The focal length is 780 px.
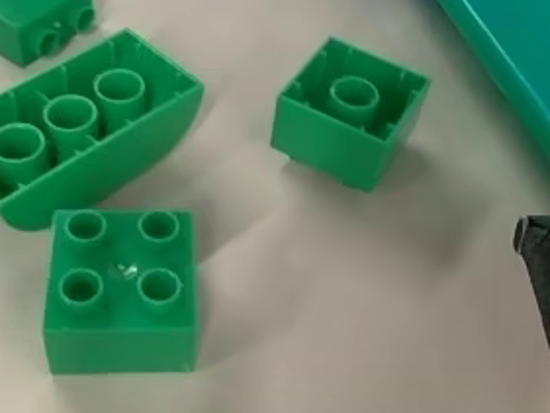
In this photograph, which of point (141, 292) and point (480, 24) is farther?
point (480, 24)

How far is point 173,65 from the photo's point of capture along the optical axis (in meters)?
0.203

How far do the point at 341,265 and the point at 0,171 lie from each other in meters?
0.087

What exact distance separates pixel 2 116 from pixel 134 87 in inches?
1.37

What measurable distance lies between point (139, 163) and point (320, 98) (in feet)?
0.174

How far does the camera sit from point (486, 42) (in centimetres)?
21.9

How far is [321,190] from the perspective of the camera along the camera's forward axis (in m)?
0.215

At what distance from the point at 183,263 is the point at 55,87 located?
6.4cm

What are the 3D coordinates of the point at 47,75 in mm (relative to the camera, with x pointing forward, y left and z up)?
(193, 58, 33)

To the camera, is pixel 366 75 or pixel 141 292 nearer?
pixel 141 292

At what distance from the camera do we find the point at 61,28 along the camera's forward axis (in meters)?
0.234

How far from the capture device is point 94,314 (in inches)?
6.16

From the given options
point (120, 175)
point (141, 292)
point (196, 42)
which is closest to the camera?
point (141, 292)

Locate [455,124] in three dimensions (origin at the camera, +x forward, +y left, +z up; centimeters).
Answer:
(23.6, -5.4, 2.5)

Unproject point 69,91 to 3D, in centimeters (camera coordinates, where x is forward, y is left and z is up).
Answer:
(20.0, 5.4, 3.0)

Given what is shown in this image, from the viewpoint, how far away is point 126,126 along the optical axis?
0.187 meters

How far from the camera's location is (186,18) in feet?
0.847

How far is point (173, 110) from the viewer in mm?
198

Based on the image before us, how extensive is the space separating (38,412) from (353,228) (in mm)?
92

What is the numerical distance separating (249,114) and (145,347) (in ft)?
0.303

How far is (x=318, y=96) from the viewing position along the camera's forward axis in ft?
0.711

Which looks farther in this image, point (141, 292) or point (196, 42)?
point (196, 42)

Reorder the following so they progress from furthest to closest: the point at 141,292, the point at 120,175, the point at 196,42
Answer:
1. the point at 196,42
2. the point at 120,175
3. the point at 141,292
